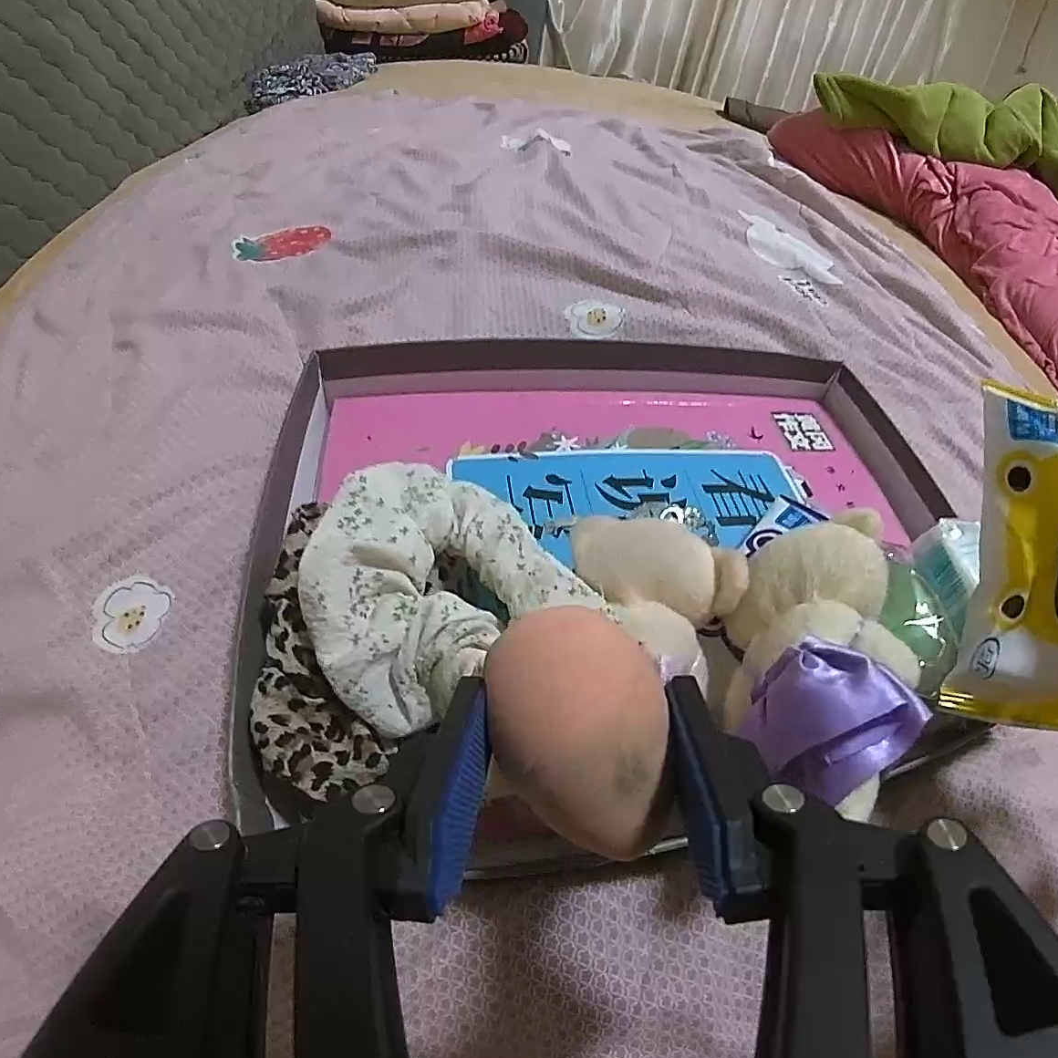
(1) Do you think the peach egg-shaped sponge at pixel [578, 707] is too wide for the gripper fingers if they open to 7 cm? (yes/no)
Solution: No
(2) With the peach egg-shaped sponge at pixel [578, 707] as the goal, is the required motion of the yellow packet at pixel [1024, 669] to the left or to the right in the image?
Solution: Left
